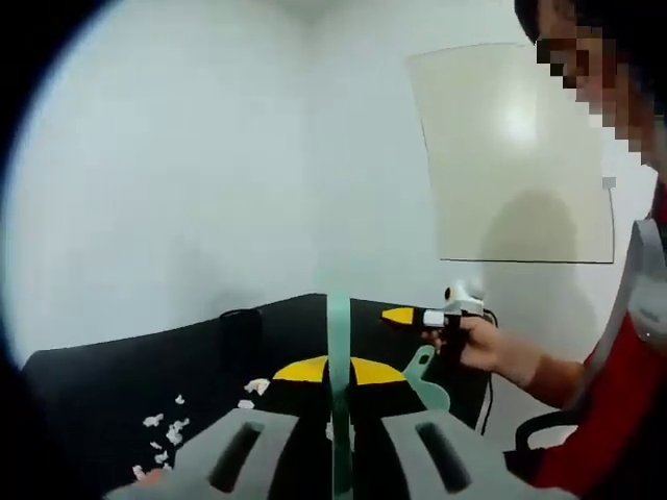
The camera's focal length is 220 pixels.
proximity winner the point at (470, 160) vs the point at (228, 109):
The point at (470, 160)
the point at (286, 317) depth estimate:
62 centimetres
the point at (182, 332) distance to camera:
46 centimetres
